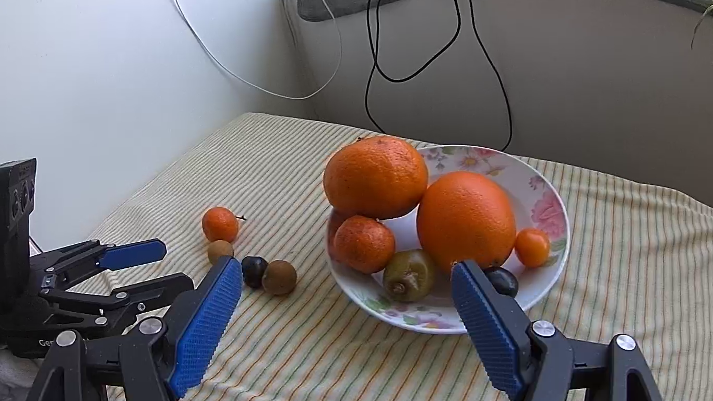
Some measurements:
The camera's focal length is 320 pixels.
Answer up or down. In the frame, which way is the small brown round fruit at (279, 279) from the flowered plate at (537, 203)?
down

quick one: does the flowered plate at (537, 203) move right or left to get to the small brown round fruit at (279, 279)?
left

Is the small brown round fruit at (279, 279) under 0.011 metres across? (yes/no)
no

